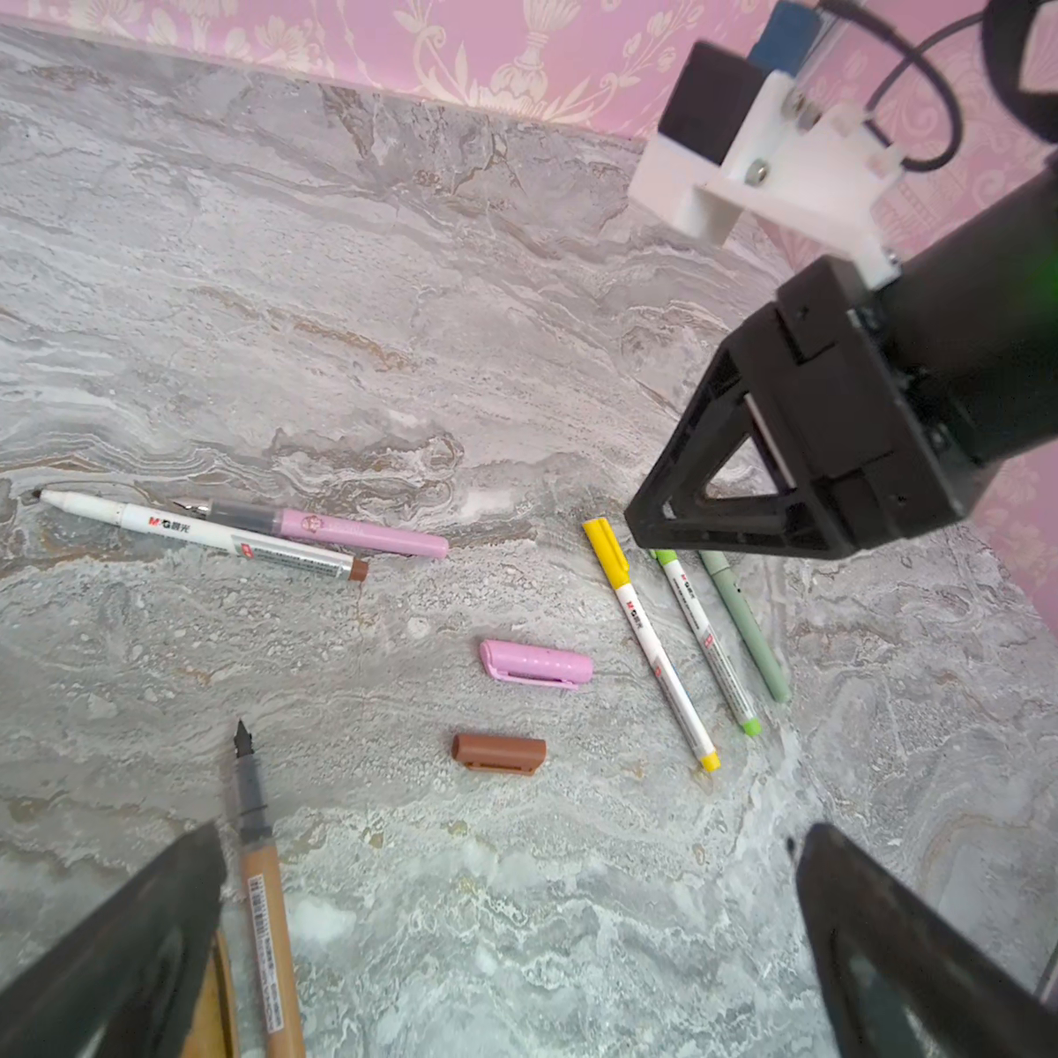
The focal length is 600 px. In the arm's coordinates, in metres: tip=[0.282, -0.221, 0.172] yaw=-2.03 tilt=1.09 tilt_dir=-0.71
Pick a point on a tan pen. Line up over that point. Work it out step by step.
Tan pen: at (266, 915)
Spot straight below the gripper: (316, 899)
Offset right in the image ≈ -0.018 m
Offset up in the image ≈ -0.004 m
Image right, in the arm's axes = (cos(yaw), sin(yaw)) = (cos(-2.03), sin(-2.03)) = (-0.443, -0.896)
Image up, in the arm's axes = (-sin(yaw), cos(yaw)) = (0.896, -0.443)
Move = offset right · image right + offset up · image up = -0.018 · (-0.443, -0.896) + (-0.004) · (0.896, -0.443) = (0.004, 0.018) m
Goal = tip + move = (0.282, -0.221) + (0.004, 0.018) = (0.286, -0.203) m
Distance to move = √(0.004² + 0.018²) = 0.018 m
Lined up before the move (within 0.02 m)? 0.018 < 0.02, so yes
